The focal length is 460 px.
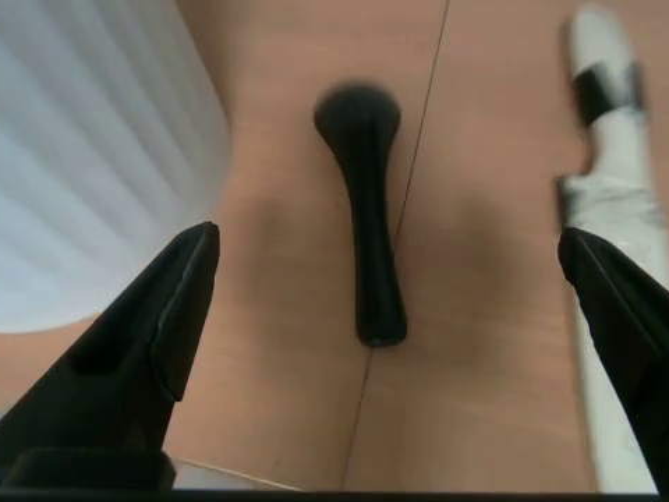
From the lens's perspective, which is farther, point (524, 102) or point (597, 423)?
point (524, 102)

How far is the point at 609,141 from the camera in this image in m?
0.206

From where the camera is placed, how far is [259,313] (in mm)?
188

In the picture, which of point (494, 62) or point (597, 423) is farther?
point (494, 62)

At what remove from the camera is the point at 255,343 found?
18.3 cm

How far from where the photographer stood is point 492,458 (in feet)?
0.534

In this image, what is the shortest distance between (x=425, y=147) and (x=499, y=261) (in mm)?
68

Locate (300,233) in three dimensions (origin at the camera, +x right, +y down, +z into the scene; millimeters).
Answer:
(-15, -8, 202)

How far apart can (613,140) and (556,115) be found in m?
0.032

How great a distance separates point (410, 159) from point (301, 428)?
131 mm

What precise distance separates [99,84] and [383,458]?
15.3cm

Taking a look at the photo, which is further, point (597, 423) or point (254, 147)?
point (254, 147)

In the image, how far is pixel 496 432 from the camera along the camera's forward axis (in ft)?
0.545

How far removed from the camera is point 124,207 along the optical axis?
16.6 cm

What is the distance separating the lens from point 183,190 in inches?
7.39

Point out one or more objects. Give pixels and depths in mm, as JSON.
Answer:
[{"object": "white utensil", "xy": [619, 222], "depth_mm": 189}, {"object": "black spoon", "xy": [364, 209], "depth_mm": 193}]

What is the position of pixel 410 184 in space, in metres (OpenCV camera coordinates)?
(0.036, -0.031, 0.214)

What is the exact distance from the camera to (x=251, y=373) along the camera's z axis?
0.179 metres
